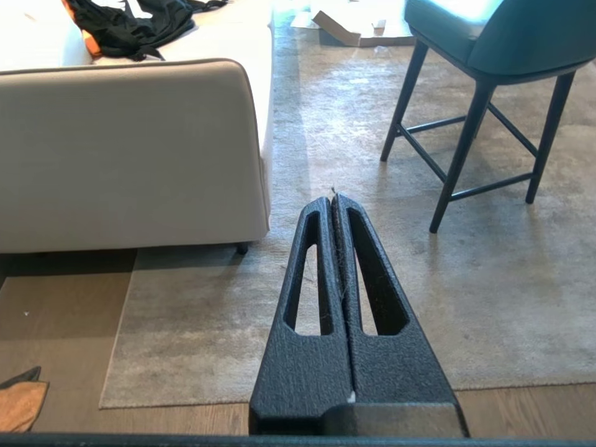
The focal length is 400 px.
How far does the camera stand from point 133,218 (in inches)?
40.17

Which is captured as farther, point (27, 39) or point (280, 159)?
point (280, 159)

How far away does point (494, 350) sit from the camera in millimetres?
1040

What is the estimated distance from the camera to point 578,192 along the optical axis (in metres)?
1.380

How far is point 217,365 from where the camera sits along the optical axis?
1.040 metres

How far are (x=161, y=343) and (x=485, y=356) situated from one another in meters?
0.861

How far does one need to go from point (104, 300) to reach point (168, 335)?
244 mm

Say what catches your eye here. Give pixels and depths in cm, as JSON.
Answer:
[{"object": "sofa", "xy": [87, 155], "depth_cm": 85.3}, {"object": "cloth", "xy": [13, 405], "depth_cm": 99.7}, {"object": "floor", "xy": [56, 323], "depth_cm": 113.7}]

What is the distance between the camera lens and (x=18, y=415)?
980 mm

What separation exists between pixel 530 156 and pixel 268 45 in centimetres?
104.3

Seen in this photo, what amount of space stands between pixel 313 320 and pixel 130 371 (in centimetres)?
49.7

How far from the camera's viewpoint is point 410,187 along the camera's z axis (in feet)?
4.645

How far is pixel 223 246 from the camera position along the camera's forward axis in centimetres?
127.9

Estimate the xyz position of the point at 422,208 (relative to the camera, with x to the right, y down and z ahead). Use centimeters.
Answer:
(42.2, -5.1, 135.4)

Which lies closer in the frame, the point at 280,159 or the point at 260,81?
the point at 260,81

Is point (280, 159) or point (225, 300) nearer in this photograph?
point (225, 300)

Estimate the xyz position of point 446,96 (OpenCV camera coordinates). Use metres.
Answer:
(0.654, -0.558, 1.756)

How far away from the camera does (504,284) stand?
1161 millimetres
